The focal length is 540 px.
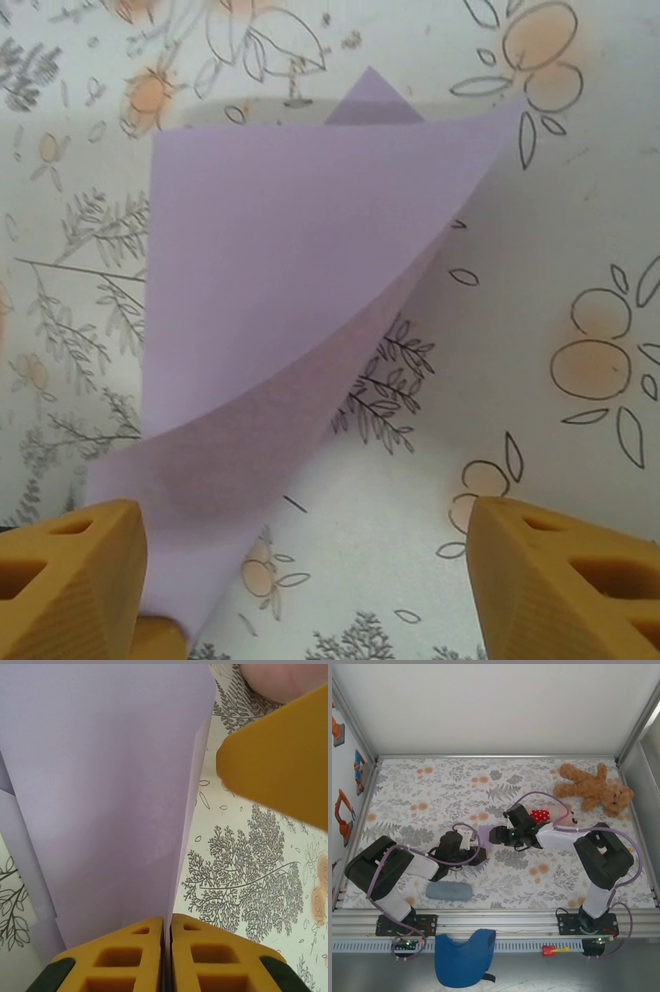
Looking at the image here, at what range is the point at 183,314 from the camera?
14.6 cm

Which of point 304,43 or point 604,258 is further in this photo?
point 304,43

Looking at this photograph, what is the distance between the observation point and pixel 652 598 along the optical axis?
0.070m

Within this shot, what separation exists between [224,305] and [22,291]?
96mm

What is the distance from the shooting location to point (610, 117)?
95 millimetres

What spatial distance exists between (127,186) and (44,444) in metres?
0.096

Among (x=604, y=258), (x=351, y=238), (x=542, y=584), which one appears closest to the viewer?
(x=542, y=584)

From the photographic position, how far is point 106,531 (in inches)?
3.04

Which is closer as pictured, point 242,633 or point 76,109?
point 242,633

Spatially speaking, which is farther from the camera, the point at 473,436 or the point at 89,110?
the point at 89,110

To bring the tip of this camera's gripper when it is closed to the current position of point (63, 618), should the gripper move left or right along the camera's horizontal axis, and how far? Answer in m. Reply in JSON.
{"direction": "left", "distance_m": 0.028}

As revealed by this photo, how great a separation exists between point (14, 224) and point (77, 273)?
1.62 inches

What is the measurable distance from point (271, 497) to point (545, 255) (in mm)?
82

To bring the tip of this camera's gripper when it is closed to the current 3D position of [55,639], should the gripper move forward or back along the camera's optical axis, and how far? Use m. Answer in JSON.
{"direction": "back", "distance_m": 0.032}

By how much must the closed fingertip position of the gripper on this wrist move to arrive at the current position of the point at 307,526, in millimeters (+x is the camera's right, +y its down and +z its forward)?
(-2, 14, 37)

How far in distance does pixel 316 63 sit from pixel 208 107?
34 millimetres

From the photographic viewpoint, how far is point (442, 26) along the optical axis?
0.109 metres

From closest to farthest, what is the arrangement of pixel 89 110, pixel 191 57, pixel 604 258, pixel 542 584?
1. pixel 542 584
2. pixel 604 258
3. pixel 191 57
4. pixel 89 110

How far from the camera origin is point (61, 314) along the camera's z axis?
17.6cm

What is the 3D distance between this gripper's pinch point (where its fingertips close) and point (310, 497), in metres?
0.037

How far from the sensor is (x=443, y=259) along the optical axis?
0.111m

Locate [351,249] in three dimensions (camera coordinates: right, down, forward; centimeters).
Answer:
(0.4, -1.7, 11.7)

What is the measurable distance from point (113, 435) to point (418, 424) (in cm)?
10.1

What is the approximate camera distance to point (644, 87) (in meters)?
0.093

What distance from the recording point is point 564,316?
100 millimetres

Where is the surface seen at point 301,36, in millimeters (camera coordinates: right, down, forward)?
(-7, -68, 125)

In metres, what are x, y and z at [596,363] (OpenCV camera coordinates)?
(0.047, 0.006, 0.098)
